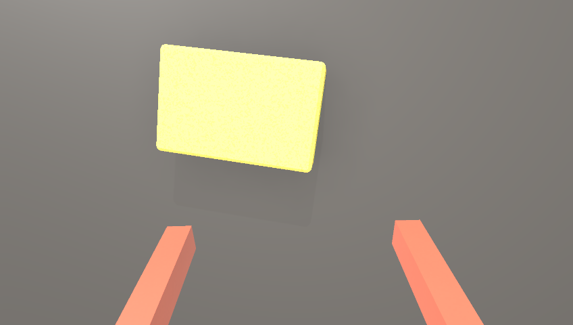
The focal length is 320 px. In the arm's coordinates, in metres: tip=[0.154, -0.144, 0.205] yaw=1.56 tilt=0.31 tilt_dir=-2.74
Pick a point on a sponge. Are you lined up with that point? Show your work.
Sponge: at (240, 106)
Spot straight below the gripper: (313, 164)
Gap right in the picture ≈ -0.042 m
Gap up in the picture ≈ 0.042 m
Picture right, in the arm's axes = (cos(yaw), sin(yaw)) = (cos(1.56), sin(1.56)) = (0.011, 1.000)
Picture up, in the arm's axes = (-sin(yaw), cos(yaw)) = (-1.000, 0.011)
Move = gap right · picture right + gap up · picture up = -0.042 · (0.011, 1.000) + 0.042 · (-1.000, 0.011) = (-0.042, -0.042) m
New position = tip + move = (0.154, -0.144) + (-0.042, -0.042) = (0.112, -0.186) m
Distance to move = √((-0.042)² + (-0.042)²) = 0.059 m
Lined up (within 0.02 m)? 0.059 ≥ 0.02, so no
